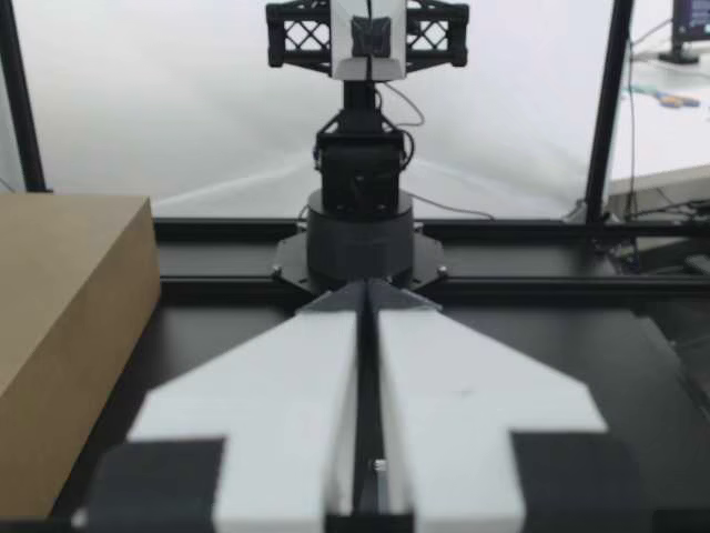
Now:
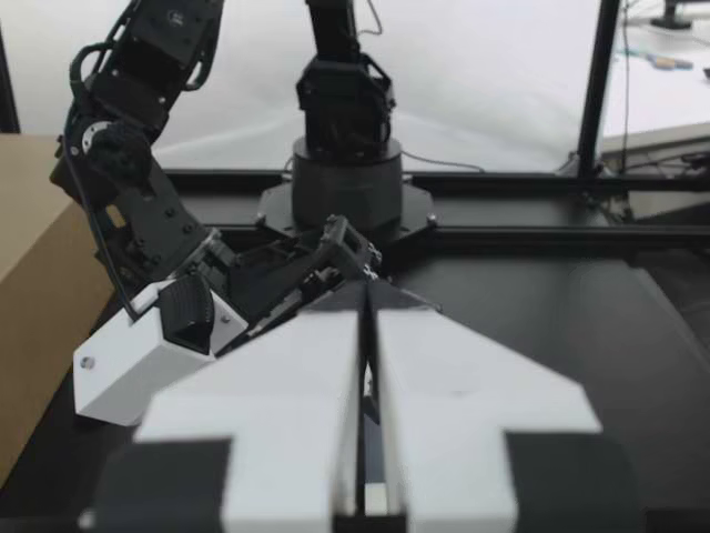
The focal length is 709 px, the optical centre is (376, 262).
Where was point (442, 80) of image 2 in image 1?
[451, 130]
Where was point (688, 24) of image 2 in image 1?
[695, 60]
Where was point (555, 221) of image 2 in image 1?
[563, 270]
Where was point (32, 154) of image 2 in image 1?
[59, 215]
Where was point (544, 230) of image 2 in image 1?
[552, 281]
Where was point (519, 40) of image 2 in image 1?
[527, 92]
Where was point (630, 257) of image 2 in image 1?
[637, 306]
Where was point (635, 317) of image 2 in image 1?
[641, 370]
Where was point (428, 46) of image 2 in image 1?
[438, 98]
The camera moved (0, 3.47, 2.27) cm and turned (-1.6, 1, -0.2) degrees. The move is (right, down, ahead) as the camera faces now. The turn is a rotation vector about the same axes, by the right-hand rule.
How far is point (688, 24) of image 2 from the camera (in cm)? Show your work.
Same point in image 1: (695, 60)
Lens distortion: small
Corrected for the turn = (695, 60) rotated by (1.6, -1, 0.2) degrees = (684, 41)
Disparity in y = 41 - 24 = 17 px
Pixels from centre = 41 - 262 = -221 px
Depth = (focal length * move down - pixels from centre * move ahead) / disparity = (709 * 3.47 - (-221) * 2.27) / 17 = (2460.23 - (-501.67)) / 17 = 2961.9 / 17 = 174.2 cm
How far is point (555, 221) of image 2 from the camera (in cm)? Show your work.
Same point in image 1: (563, 270)
Lens distortion: small
Corrected for the turn = (563, 270) rotated by (1.6, -1, 0.2) degrees = (550, 251)
Disparity in y = 251 - 221 = 30 px
Pixels from centre = 251 - 262 = -11 px
Depth = (focal length * move down - pixels from centre * move ahead) / disparity = (709 * 3.47 - (-11) * 2.27) / 30 = (2460.23 - (-24.97)) / 30 = 2485.2 / 30 = 82.8 cm
